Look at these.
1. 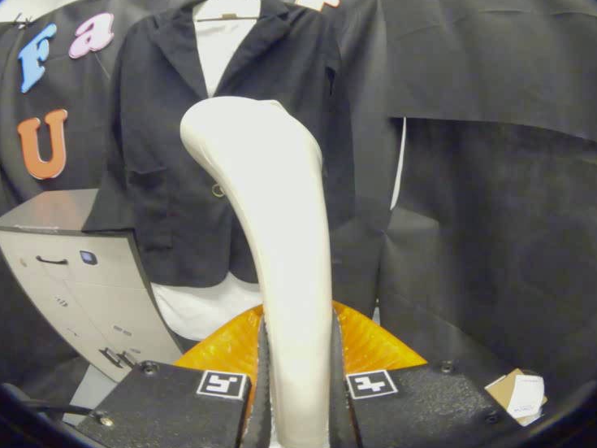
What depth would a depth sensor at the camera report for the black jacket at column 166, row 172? about 14.9 in
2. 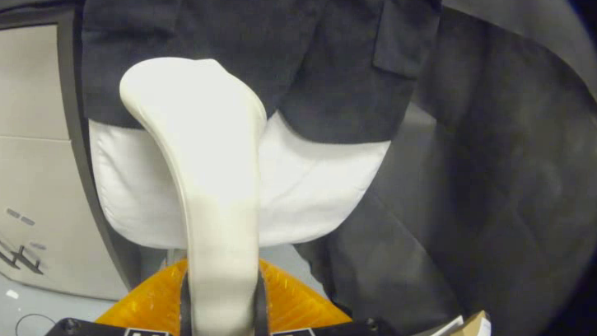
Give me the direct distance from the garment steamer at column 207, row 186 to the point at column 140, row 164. about 5.1 in
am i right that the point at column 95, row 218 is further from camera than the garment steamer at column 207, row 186 yes
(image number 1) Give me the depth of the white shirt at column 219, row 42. about 13.1 in
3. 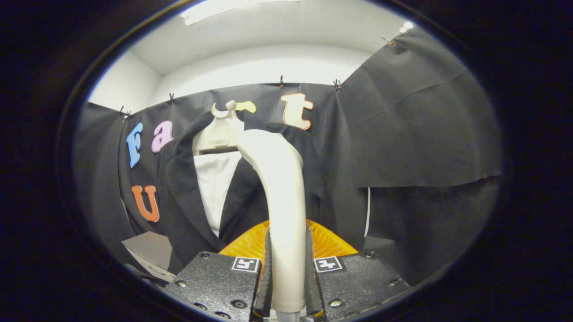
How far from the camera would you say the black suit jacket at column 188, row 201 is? about 8.4 in
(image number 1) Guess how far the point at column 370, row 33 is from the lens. about 30.0 in
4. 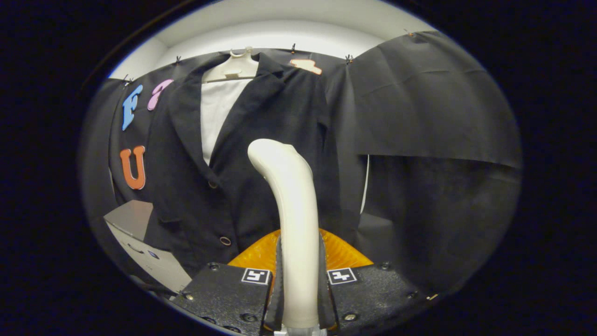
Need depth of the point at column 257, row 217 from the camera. about 9.2 in
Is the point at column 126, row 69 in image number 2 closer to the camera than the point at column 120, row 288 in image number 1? yes
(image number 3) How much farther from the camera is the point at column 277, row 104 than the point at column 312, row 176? about 20.5 in
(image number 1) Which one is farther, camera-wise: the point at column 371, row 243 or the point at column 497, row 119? the point at column 371, row 243
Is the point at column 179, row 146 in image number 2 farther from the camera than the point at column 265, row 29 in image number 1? no
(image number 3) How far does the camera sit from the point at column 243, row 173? about 9.7 in
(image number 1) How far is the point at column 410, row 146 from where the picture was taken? about 35.3 in
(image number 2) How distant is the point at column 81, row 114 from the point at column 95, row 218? about 8.3 in
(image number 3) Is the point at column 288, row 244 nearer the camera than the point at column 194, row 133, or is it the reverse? the point at column 288, row 244
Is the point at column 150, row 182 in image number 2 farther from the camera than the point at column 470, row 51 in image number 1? no
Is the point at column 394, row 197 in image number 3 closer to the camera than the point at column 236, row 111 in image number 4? no
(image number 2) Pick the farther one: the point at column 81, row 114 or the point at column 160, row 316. the point at column 81, row 114
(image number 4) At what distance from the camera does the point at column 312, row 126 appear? about 10.4 in
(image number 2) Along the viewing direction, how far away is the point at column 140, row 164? about 7.7 in
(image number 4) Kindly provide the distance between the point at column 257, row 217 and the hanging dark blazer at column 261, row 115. about 7.8 in
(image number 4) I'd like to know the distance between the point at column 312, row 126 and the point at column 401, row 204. about 24.5 in
